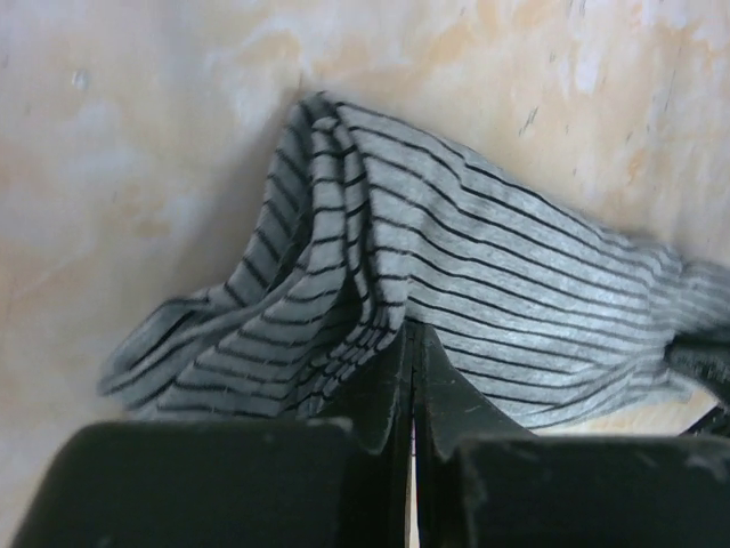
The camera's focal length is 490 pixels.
Query: What's the camera's distance to the point at column 207, row 273, in meters?
Result: approximately 0.116 m
Query: Determine whether the point at column 719, row 337 is located at a distance greater than 0.5 m from the camera. Answer yes or no.
Result: no
Query: Which object has the greater depth, the point at column 484, row 101 or the point at column 351, row 46?
Result: the point at column 484, row 101
Query: Now determine: the point at column 608, row 98 or the point at column 363, row 230, which is farther from the camera?
Result: the point at column 608, row 98
Query: Looking at this photo, what's the depth of the point at column 251, row 330, in meters?
Result: approximately 0.114 m
Query: How far is the point at column 363, row 230 located from the point at column 207, row 273, in meters?
Result: approximately 0.038 m
Query: Find the distance between the point at column 351, row 46 and the point at column 608, row 98. (Unit: meters)
Result: approximately 0.108 m
